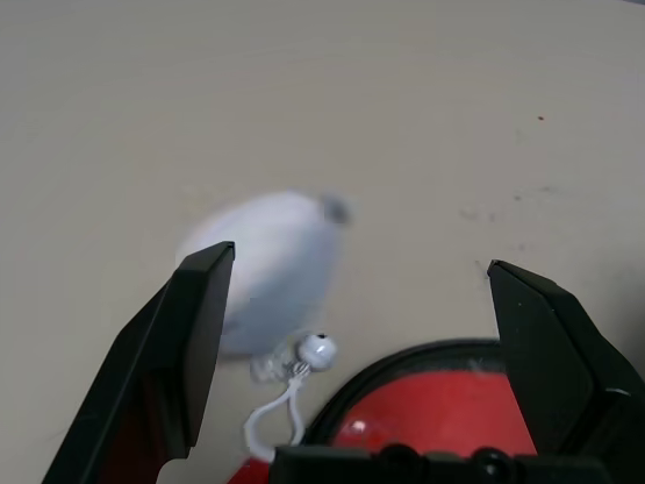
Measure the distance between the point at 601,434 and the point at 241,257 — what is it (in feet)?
0.721

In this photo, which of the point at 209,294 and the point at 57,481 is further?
the point at 209,294

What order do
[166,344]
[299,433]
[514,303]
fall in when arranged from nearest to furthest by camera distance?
[166,344] → [514,303] → [299,433]

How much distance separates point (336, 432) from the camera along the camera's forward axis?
0.211 meters

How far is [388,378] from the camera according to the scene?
225mm

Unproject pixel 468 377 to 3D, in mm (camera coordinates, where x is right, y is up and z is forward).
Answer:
(71, -66, 221)

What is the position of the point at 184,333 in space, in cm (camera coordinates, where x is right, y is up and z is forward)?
(-2.5, -1.7, 8.5)

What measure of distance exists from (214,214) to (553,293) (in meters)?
0.225

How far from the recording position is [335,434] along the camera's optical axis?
21.0cm

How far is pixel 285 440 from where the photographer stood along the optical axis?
0.717 feet

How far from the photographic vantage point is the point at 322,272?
10.72 inches

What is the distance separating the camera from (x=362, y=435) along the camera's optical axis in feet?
0.688

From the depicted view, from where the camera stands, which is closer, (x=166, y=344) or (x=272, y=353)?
(x=166, y=344)

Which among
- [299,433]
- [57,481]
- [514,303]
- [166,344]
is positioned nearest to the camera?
[57,481]

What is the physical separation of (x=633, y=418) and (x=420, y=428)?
0.146 metres

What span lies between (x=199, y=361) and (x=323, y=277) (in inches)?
7.09

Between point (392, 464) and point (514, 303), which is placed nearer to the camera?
point (392, 464)

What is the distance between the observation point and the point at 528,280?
108mm

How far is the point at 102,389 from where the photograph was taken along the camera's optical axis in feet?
0.238

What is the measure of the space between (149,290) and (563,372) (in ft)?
0.711

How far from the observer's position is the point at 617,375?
0.079 m

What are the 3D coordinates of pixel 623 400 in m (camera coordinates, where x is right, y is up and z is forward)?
(0.050, -0.027, 0.076)
